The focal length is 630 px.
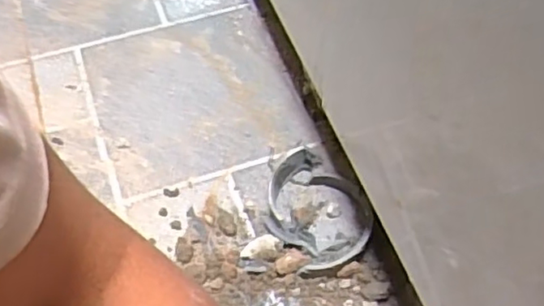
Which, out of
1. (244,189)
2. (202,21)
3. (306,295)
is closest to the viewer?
(306,295)

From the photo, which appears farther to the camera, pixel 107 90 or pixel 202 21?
pixel 202 21

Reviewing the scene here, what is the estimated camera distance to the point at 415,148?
1.921 ft

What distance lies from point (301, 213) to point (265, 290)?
74 mm

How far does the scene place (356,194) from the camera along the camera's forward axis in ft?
1.796

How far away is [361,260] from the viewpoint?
1.677ft

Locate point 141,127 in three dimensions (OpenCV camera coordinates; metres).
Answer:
(-0.126, -0.024, 0.601)

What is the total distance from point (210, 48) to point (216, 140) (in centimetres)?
12.6

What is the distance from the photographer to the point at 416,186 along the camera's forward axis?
0.562m

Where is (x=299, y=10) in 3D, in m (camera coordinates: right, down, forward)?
(0.033, -0.171, 0.748)

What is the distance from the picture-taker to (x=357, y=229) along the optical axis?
1.743 feet

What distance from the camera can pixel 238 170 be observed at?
57.4 centimetres

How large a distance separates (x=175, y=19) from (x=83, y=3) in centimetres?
10.8

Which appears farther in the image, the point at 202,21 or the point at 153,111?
the point at 202,21

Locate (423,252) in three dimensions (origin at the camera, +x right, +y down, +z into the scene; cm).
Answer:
(12.6, 8.3, 51.9)

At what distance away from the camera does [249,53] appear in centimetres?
66.3

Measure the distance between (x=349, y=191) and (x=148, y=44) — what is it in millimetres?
277

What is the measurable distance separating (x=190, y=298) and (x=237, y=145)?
0.364m

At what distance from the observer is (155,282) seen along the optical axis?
8.84 inches

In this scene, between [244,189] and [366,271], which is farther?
[244,189]

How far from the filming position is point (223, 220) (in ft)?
1.760

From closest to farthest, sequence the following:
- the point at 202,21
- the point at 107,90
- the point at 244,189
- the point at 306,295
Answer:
the point at 306,295, the point at 244,189, the point at 107,90, the point at 202,21

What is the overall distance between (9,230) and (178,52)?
0.530 metres
